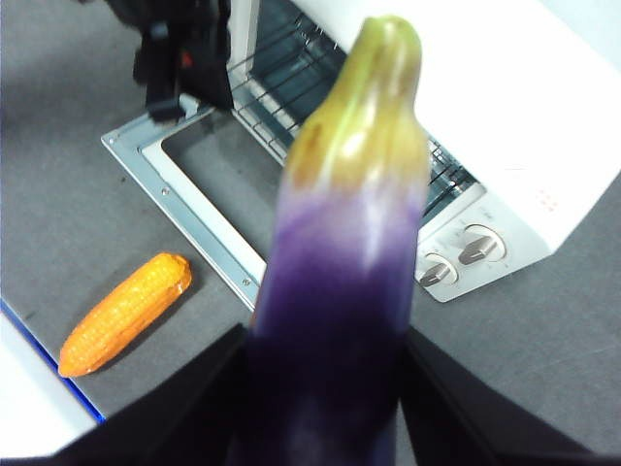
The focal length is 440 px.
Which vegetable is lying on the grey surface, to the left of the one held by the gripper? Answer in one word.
Corn
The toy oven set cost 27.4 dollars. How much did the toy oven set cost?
27.4 dollars
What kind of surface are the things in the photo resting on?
They are resting on a flat, dark grey surface.
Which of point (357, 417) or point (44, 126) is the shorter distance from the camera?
Point (357, 417)
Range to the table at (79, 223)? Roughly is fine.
About 441 millimeters
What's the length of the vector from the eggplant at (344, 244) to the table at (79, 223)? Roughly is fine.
About 425 millimeters
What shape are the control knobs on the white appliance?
Round
